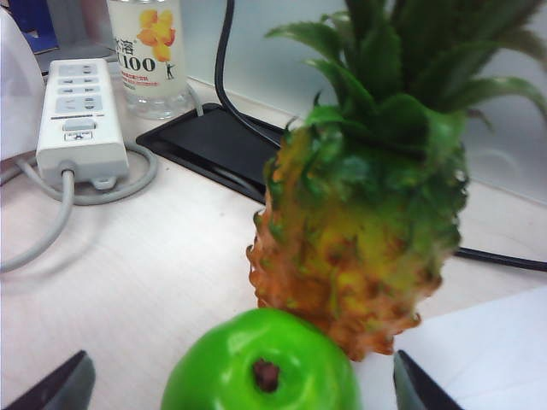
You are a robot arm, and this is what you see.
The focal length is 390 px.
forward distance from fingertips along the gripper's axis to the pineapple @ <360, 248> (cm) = 5.5
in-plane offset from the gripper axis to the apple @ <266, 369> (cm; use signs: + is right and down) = [0.4, 3.4]
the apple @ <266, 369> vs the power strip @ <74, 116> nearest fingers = apple
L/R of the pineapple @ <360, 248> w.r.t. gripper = right
